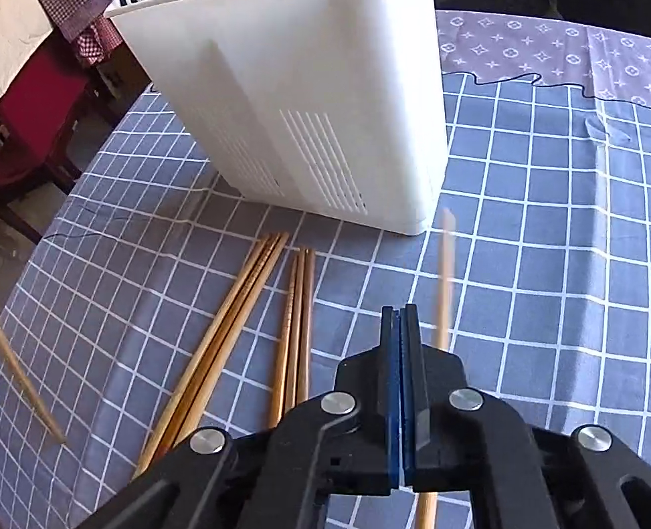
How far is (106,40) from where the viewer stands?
3.478 feet

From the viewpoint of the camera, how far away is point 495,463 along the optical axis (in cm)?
6.2

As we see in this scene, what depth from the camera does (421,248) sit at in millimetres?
222

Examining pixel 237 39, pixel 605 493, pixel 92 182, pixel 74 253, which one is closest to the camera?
pixel 605 493

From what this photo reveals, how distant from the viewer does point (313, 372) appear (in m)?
0.209

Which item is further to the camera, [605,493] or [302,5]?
[302,5]

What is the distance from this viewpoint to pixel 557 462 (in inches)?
2.56

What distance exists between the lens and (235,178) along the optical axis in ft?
0.823

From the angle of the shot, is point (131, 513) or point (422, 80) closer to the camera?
point (131, 513)

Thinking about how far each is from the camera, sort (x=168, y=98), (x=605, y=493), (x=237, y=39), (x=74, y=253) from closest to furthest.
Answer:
1. (x=605, y=493)
2. (x=237, y=39)
3. (x=168, y=98)
4. (x=74, y=253)

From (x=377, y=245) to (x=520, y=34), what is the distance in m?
0.227

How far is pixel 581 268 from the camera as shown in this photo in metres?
0.184

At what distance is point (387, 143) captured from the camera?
0.509ft

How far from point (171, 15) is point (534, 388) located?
0.224 metres

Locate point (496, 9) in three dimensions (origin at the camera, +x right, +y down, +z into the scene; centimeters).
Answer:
(66.6, -103.7, 133.7)

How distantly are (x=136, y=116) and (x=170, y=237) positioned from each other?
192 mm

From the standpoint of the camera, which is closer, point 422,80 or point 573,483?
point 573,483

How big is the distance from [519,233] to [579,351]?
0.242ft

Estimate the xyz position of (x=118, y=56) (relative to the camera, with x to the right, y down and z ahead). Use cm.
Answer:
(-75.2, -68.3, 117.1)

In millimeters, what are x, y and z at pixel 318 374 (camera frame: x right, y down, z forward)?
(-5, 57, 209)

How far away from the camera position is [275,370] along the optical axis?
0.214 metres

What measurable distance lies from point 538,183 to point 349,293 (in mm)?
128

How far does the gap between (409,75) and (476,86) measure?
0.163 meters
